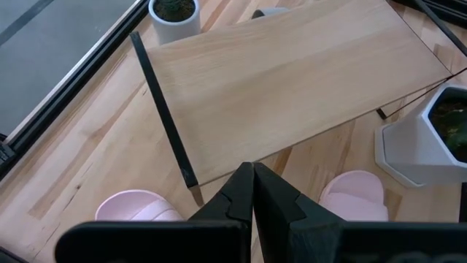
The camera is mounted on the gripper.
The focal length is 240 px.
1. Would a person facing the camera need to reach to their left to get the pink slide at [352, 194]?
yes
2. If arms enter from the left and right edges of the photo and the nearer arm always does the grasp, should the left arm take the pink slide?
no
